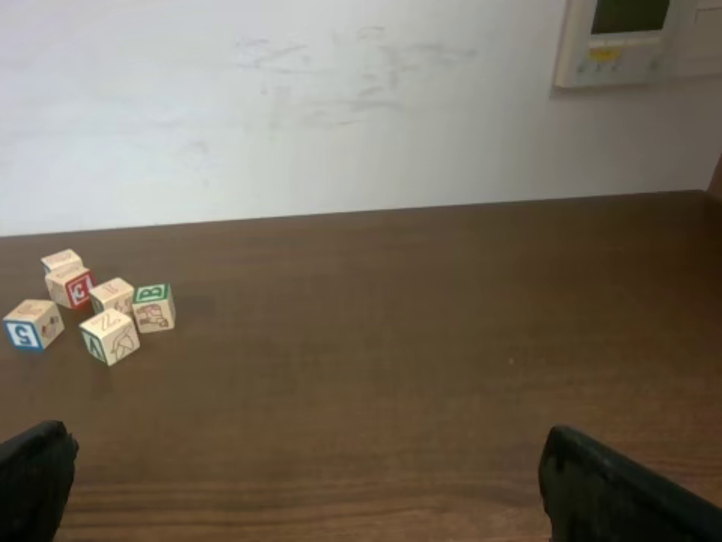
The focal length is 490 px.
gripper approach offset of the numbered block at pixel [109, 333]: 0.252 m
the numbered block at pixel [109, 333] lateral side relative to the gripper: left
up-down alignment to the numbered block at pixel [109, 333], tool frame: down: 0.132 m
